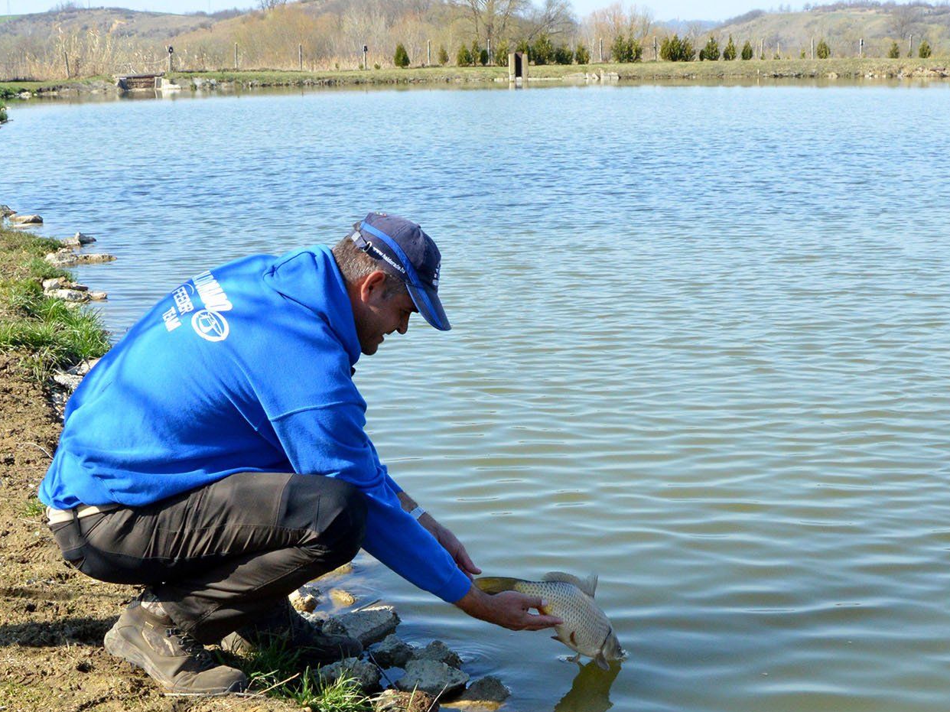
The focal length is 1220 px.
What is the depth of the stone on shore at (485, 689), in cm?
450.8
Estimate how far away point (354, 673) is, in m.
4.348
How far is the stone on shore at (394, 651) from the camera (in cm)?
467.6
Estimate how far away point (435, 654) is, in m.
4.711
